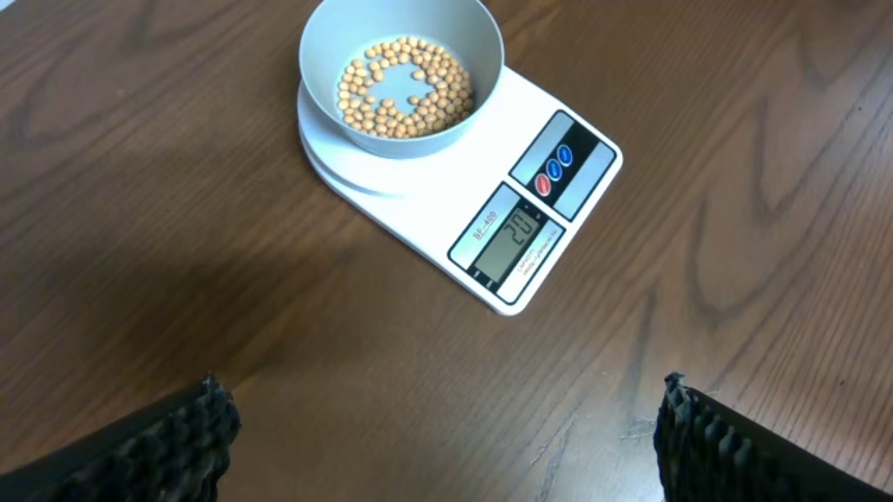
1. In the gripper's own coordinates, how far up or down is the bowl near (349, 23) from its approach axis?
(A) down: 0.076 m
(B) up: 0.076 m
B
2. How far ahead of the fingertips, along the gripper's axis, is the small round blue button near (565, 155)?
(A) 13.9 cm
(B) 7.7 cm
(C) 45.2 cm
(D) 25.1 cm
D
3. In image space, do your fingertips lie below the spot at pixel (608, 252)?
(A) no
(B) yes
B
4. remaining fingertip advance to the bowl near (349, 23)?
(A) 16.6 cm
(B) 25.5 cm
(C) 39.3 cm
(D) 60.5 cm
B
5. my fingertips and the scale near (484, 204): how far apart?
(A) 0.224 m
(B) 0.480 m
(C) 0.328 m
A
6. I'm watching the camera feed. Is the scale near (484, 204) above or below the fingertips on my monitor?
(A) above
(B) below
A
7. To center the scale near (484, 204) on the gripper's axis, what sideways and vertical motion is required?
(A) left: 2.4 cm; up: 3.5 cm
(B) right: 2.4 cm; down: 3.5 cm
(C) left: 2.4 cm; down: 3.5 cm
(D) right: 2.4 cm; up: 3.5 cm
B
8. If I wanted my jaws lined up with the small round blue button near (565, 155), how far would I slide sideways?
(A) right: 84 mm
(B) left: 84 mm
A
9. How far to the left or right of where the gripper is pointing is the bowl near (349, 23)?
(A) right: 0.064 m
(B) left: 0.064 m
B
